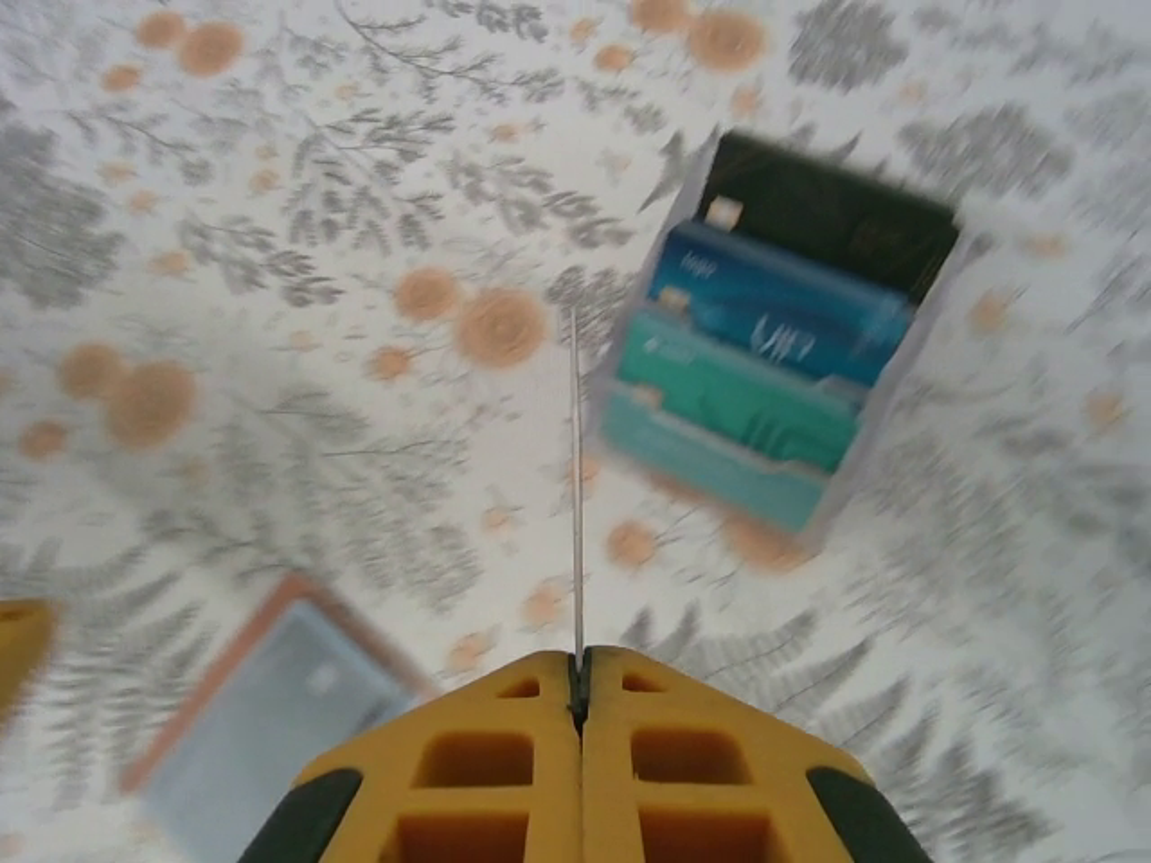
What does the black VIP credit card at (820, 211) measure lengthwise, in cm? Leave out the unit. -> 8.8
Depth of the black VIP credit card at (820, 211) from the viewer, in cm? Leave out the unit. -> 25.2
